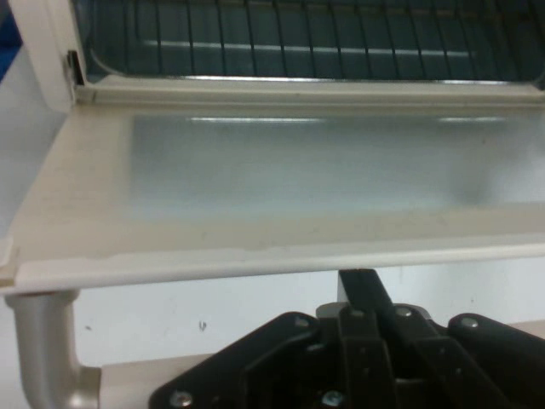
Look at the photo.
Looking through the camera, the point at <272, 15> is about 0.436 m away.
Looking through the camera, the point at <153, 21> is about 0.412 m away.
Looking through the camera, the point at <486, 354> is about 0.130 m away.
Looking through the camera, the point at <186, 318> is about 0.370 m away.
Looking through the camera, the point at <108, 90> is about 0.362 m away.
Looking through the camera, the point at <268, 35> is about 0.429 m away.
